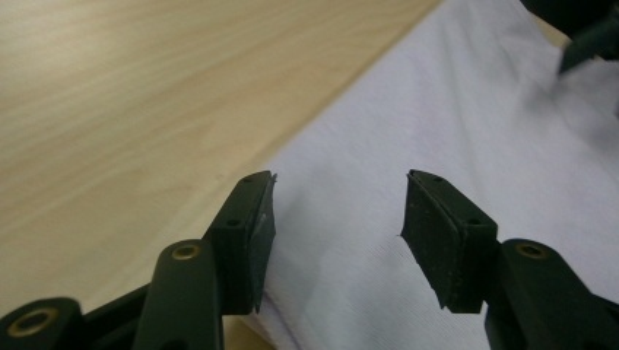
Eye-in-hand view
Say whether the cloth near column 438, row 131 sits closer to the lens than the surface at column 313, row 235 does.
No
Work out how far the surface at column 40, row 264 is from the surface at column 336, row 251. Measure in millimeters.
115
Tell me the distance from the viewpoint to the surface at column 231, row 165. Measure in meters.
0.156
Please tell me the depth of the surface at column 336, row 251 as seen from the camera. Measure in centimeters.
14.8
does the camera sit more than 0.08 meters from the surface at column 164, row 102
Yes
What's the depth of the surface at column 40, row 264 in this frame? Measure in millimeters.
113
